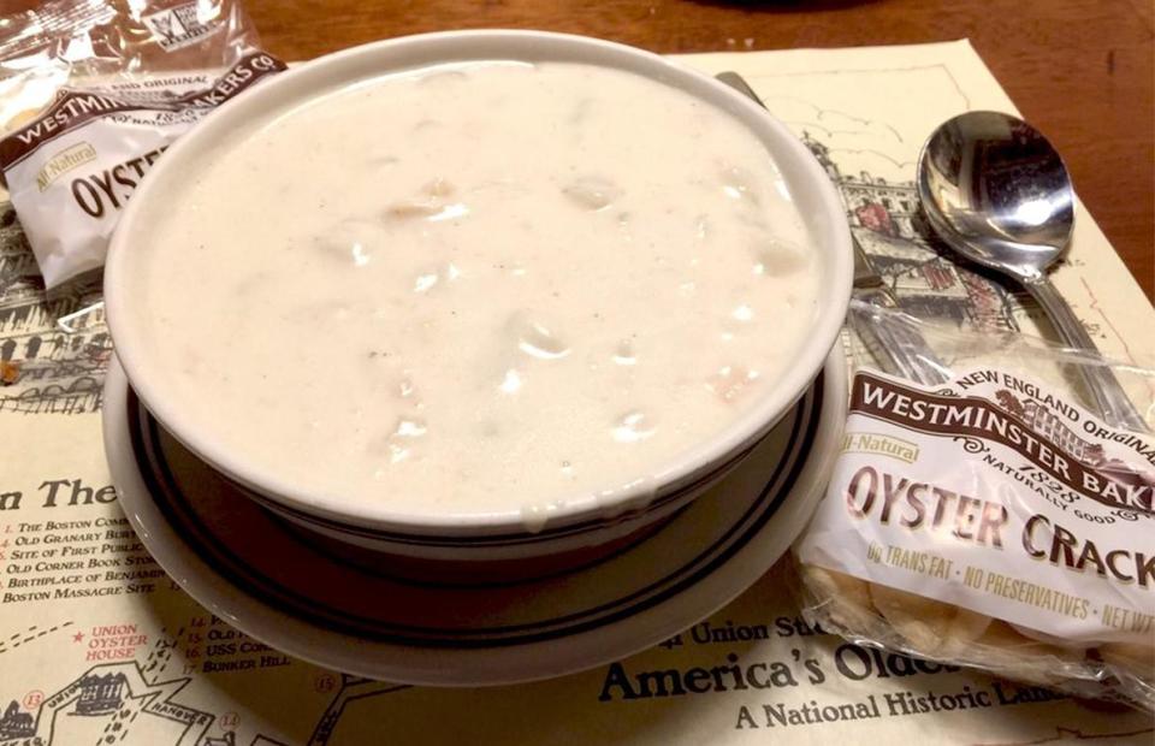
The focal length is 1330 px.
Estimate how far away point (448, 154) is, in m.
0.337
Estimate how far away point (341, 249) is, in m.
0.308
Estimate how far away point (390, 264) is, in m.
0.306
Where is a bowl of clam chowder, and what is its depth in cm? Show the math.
Location: (478, 290)
Edges: (111, 308), (851, 272)
Span in pixels = sqrt((851 - 111)**2 + (308 - 272)**2) = 741 px
True span ~ 16.6 cm
Depth = focal length * true span / span in pixels = 1330 * 16.6 / 741 = 29.8 cm
